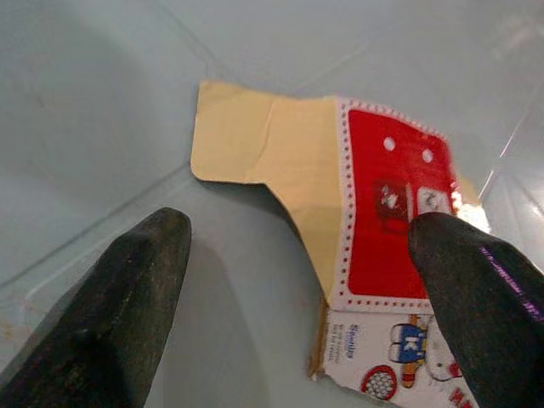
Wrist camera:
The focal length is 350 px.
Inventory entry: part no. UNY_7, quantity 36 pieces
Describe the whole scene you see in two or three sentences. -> Two dark gripper fingers reach in from the lower corners over a pale grey, glossy surface with faint lines. A piece of packaging lies there, with a plain tan flap, a red panel edged with small dots, and a white side printed with cartoon characters. The right finger covers part of the packaging.
Need depth of the spot at pixel <512, 208> from the camera. (Unit: millimeters) Format: JSON -> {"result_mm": 200}
Need the camera-distance difference: the spot at pixel <178, 105> minus the spot at pixel <152, 348>. (Unit: millimeters) Format: JSON -> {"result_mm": 54}
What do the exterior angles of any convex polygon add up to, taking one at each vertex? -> They add up to 360 degrees.
Determine whether the torn carton near <357, 220> is located at a distance greater than 50 millimetres from the camera. Format: JSON -> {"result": true}
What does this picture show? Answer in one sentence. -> A red, tan and white piece of printed packaging with cartoon characters lies on a pale, shiny surface between two dark gripper fingers.
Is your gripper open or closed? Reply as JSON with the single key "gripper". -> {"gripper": "open"}
Is it the case that the spot at pixel <453, 307> is closer to the camera than the spot at pixel <262, 388>? Format: JSON -> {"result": true}
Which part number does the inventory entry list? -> UNY_7
